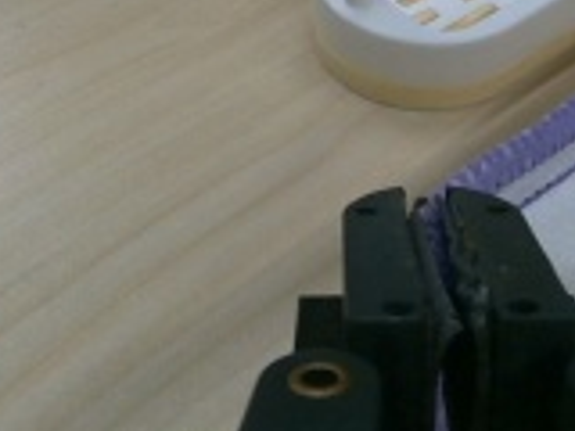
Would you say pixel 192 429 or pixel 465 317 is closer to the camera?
pixel 465 317

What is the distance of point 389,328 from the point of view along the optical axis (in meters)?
0.078

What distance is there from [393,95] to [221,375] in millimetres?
90

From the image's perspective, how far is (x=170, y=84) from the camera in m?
0.228

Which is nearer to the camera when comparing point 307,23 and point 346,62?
point 346,62

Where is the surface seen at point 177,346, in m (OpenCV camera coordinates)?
(-0.024, 0.029, 0.178)

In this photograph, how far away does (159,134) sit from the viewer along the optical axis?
217 mm

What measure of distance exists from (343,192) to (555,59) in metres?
0.078

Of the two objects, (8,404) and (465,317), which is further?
(8,404)

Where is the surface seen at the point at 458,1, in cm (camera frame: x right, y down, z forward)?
(5.0, -6.3, 22.4)

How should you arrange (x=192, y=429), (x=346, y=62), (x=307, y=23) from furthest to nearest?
1. (x=307, y=23)
2. (x=346, y=62)
3. (x=192, y=429)

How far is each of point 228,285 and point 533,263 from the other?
111mm

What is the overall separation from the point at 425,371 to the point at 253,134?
144 millimetres

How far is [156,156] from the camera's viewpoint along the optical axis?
0.212m

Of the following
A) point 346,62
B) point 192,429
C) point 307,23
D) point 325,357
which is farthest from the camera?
point 307,23

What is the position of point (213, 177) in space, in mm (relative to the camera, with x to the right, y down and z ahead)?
(-19, -10, 206)

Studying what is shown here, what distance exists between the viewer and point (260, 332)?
0.179 metres

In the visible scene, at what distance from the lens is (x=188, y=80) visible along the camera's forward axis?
0.749ft

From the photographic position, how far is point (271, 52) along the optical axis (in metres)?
0.234

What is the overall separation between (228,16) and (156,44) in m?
0.024

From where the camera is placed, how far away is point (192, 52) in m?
0.236

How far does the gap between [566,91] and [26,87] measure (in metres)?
0.155

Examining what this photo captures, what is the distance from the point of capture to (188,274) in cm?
19.0
